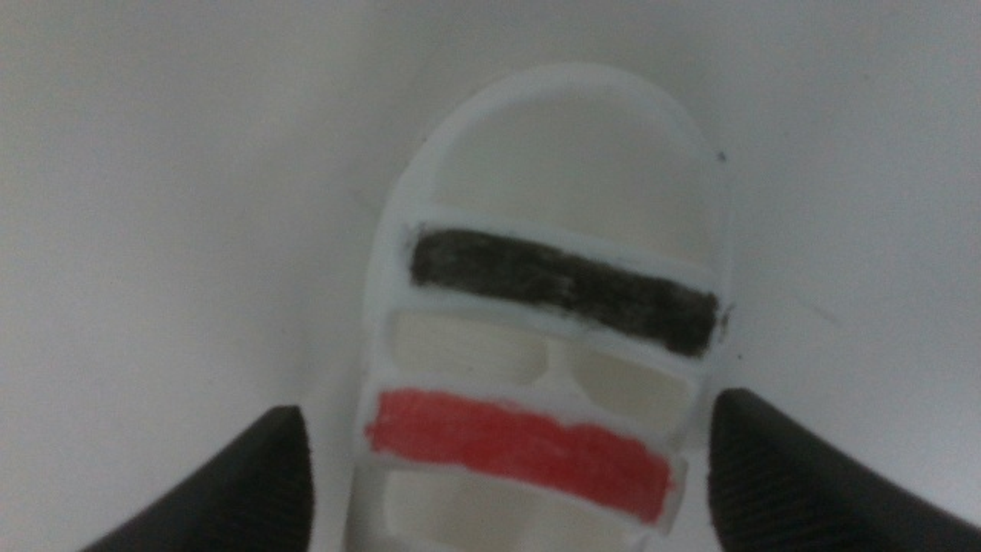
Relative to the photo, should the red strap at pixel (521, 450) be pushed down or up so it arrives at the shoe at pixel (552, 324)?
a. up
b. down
a
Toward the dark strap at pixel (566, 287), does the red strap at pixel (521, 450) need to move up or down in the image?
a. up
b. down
a
